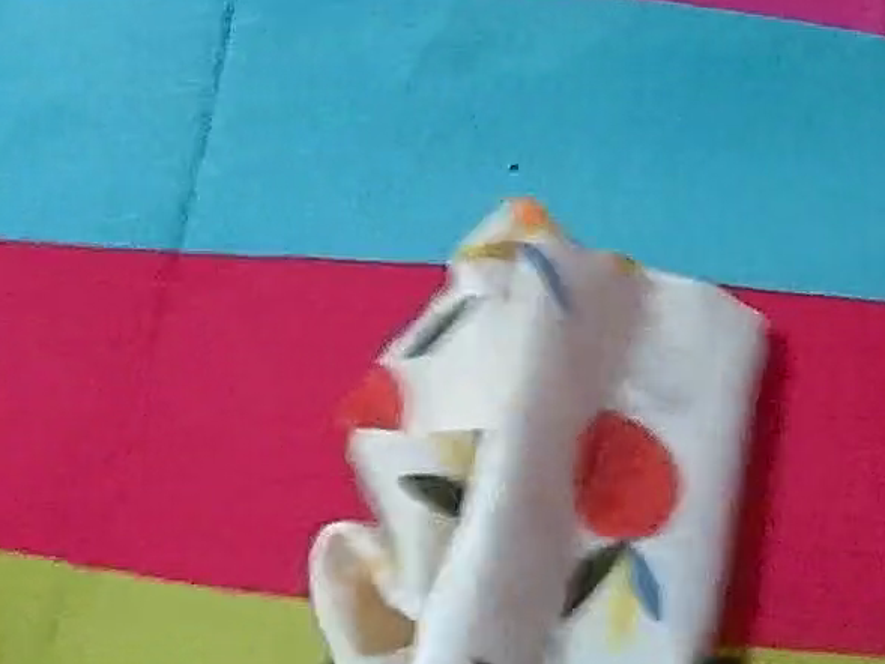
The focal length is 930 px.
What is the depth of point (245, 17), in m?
0.176
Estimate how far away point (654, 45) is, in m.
0.173
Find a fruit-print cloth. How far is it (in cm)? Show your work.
Pixel: (553, 434)
Endpoints: (313, 597), (707, 645)
Size in pixels = √((707 - 313)² + (645 - 597)²) = 397 px
Actual size ≈ 5.0 cm
Depth = focal length × actual size / size in pixels = 930 × 5.0 / 397 = 11.7 cm
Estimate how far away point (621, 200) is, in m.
0.166
